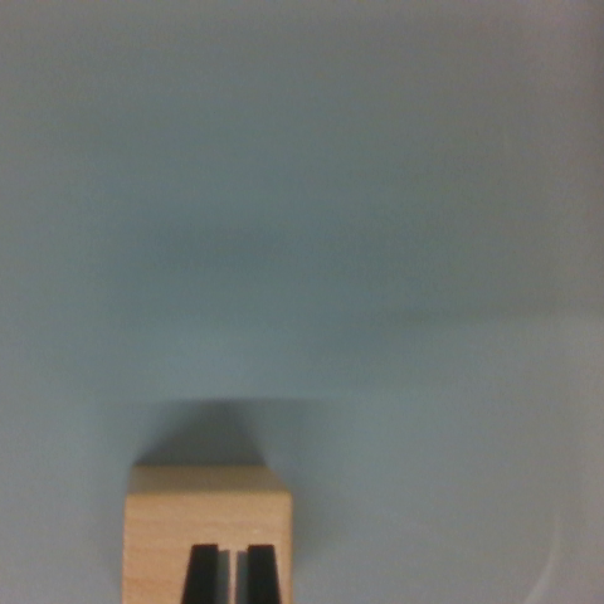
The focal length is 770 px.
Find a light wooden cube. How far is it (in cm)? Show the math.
Location: (234, 508)
Endpoints: (123, 534), (291, 534)
Size in the image = 291 - 123 = 168 px
Physical size: about 4.4 cm
Depth = focal length * physical size / size in the image = 770 * 4.4 / 168 = 20.2 cm
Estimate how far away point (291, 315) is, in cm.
24.8
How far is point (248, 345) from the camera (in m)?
0.246
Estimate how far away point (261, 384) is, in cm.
24.7
